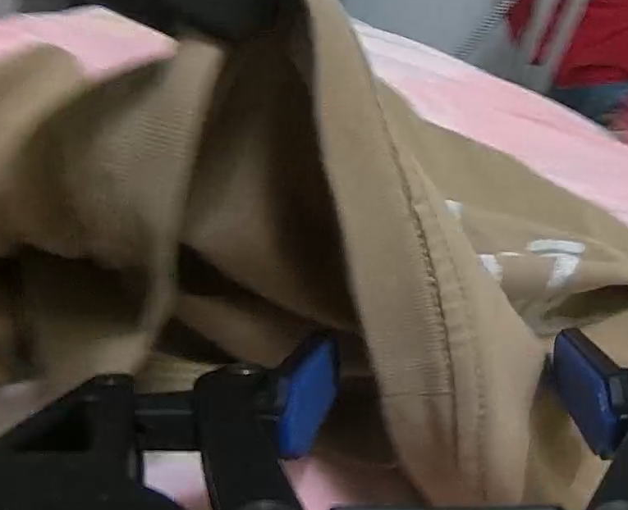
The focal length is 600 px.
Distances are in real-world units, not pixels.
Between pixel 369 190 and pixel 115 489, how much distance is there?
0.216ft

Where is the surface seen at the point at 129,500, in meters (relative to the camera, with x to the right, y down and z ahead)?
(-0.022, 0.027, 0.063)

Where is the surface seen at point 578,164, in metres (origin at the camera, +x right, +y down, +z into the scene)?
(0.232, -0.079, 0.502)

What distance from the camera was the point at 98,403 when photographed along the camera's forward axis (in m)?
0.09

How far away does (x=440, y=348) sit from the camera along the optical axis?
10.8 centimetres

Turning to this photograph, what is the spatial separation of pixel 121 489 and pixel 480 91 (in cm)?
56.5

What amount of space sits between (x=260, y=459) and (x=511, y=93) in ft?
1.90

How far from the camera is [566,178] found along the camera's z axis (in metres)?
0.47

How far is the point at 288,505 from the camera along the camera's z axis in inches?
2.52

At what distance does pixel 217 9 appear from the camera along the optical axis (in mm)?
102

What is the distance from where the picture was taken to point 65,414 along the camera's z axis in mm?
85

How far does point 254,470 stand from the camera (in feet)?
0.24

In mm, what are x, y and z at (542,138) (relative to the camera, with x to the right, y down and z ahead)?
(206, -106, 524)

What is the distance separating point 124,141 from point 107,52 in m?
0.34

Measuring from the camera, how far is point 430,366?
10.9cm

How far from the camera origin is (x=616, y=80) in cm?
118.2
